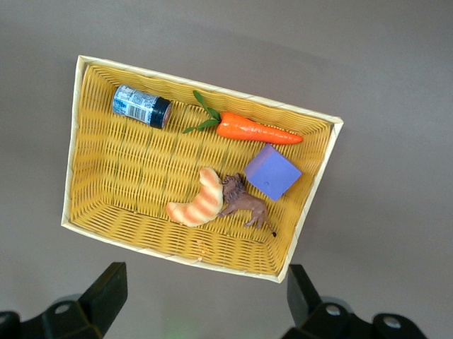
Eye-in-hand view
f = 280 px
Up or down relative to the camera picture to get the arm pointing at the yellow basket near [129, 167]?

Up

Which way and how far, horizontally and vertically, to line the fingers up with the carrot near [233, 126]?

2.2 cm to the right; 9.7 cm up

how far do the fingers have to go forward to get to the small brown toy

29.8 cm

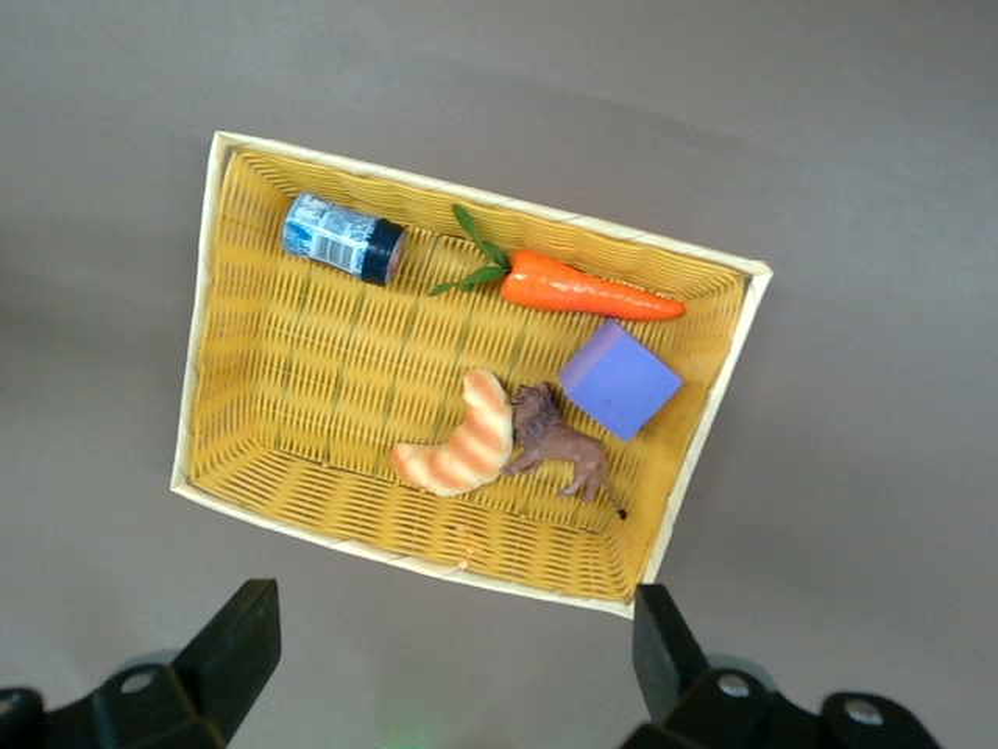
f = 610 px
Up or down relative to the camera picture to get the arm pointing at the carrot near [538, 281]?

Up

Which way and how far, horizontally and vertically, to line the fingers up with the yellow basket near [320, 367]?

13.8 cm to the left; 2.8 cm up

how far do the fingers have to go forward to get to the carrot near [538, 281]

29.0 cm

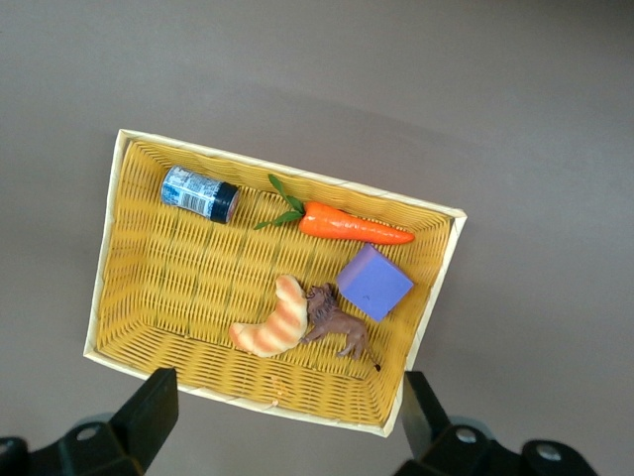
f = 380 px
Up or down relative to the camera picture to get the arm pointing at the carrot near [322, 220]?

Up

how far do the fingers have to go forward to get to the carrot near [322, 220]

29.2 cm

